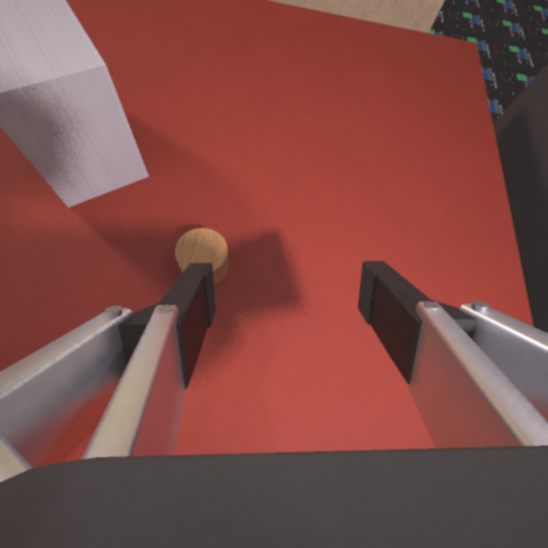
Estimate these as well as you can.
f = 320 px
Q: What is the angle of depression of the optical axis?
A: around 66 deg
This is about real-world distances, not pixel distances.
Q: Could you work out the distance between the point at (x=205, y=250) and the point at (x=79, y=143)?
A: around 112 mm
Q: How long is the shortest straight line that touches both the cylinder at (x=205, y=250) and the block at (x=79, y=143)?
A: around 81 mm
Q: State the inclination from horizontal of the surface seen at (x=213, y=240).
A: around 0 deg
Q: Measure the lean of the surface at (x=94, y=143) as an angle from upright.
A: around 0 deg
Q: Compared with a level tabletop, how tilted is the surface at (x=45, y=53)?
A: around 0 deg
